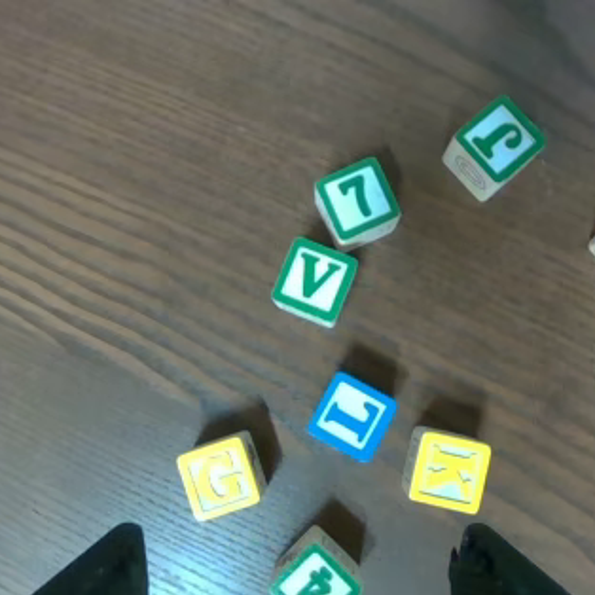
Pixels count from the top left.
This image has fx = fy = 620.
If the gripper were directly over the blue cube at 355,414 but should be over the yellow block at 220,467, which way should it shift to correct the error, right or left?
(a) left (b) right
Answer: (a) left
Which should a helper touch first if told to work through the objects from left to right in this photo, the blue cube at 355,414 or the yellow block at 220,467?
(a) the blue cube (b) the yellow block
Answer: (b) the yellow block
